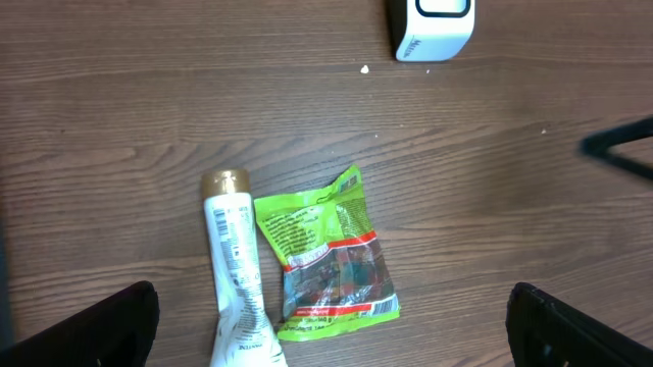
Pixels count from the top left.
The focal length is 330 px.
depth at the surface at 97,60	36.5 cm
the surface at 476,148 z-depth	44.1 cm
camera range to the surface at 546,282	42.6 cm
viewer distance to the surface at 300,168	38.9 cm
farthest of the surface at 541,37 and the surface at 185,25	the surface at 541,37
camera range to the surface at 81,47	36.4 cm
